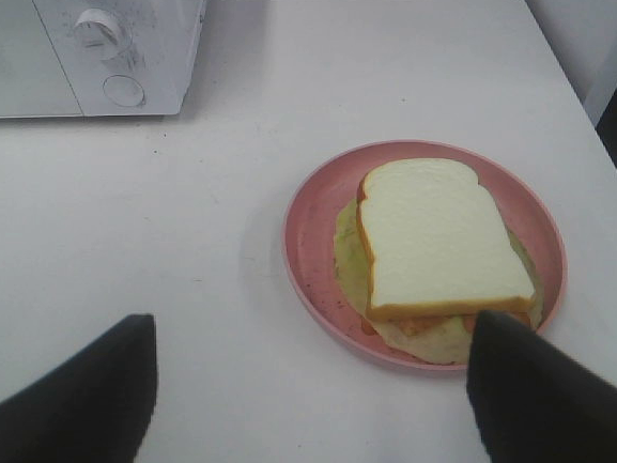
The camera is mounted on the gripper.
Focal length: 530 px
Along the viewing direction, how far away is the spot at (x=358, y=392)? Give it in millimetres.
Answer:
359
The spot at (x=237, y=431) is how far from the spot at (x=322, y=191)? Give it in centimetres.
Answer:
19.7
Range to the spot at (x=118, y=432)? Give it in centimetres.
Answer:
9.9
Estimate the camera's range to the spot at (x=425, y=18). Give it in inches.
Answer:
25.4
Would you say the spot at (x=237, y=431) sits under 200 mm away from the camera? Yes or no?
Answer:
no
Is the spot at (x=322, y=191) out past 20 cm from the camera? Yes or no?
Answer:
yes
